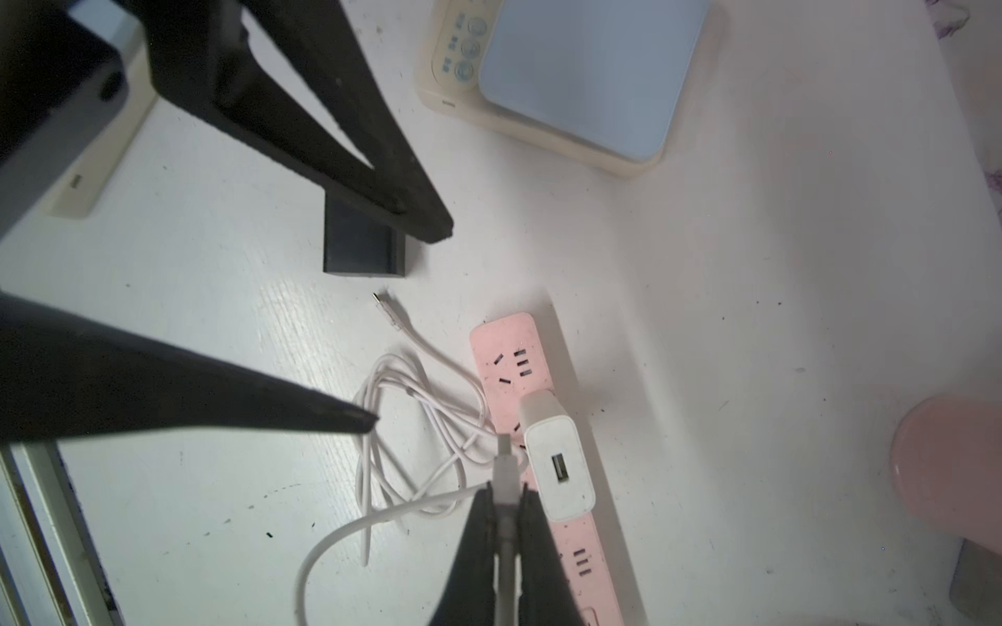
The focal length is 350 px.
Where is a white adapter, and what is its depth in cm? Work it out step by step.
Position in the image: (555, 450)
Edges: (530, 461), (581, 447)
Size in the image = √((581 − 530)² + (461 − 447)²) = 53 px
True size ≈ 2.5 cm
Distance = focal length × true size / size in the image = 350 × 2.5 / 53 = 16.5 cm
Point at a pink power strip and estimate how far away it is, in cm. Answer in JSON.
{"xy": [509, 357], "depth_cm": 22.7}
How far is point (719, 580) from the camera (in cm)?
25.9
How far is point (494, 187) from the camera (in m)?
0.254
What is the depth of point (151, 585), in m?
0.245
